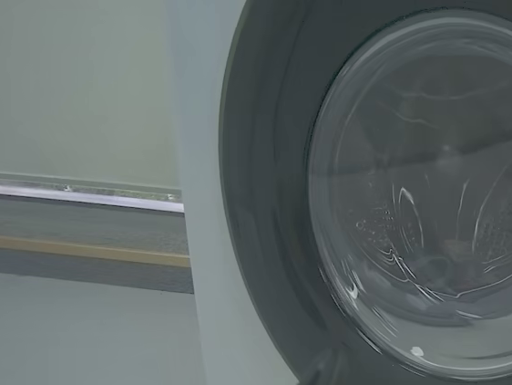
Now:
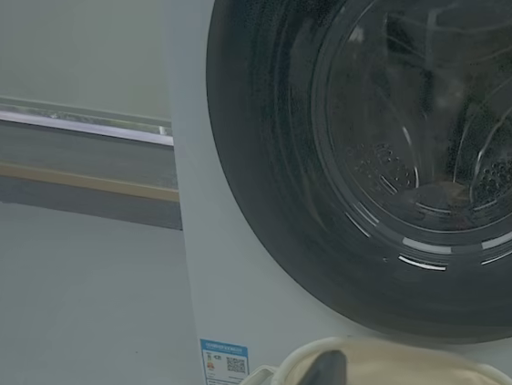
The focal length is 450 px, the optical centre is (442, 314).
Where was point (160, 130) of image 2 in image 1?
[171, 197]
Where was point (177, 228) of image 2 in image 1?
[188, 292]
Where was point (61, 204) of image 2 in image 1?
[73, 274]
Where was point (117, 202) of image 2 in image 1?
[128, 269]
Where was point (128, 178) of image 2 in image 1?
[138, 245]
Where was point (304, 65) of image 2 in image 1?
[310, 146]
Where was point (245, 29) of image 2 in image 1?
[253, 119]
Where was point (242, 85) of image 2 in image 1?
[252, 170]
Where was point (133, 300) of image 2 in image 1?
[145, 368]
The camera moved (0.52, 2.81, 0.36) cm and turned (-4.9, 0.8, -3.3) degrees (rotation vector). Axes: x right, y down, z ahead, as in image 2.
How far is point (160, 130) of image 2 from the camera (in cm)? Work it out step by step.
Same point in image 1: (171, 197)
Lens distortion: small
Corrected for the turn = (171, 197) rotated by (4.9, -0.8, 3.3) degrees = (163, 137)
Disparity in y = 137 - 130 = 7 px, too small to triangulate
Estimated depth ~ 123.9 cm
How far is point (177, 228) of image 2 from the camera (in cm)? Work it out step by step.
Same point in image 1: (188, 292)
Lens distortion: small
Corrected for the turn = (188, 292) rotated by (4.9, -0.8, 3.3) degrees = (180, 238)
Disparity in y = 238 - 228 = 10 px
Pixels from centre = 238 - 314 = -76 px
Depth = (focal length * move down - pixels from centre * move ahead) / disparity = (450 * 2.81 - (-76) * 0.36) / 10 = (1264.5 - (-27.36)) / 10 = 1291.86 / 10 = 129.2 cm
